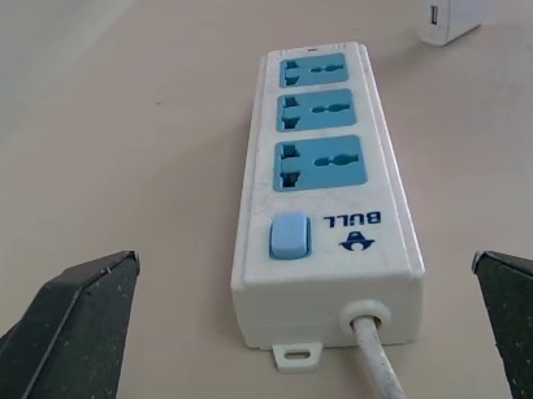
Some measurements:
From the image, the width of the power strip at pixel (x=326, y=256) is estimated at fifty-two millimetres.
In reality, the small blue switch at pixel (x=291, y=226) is eleven millimetres wide.
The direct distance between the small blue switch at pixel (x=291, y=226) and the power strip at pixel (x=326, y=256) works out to fourteen millimetres.
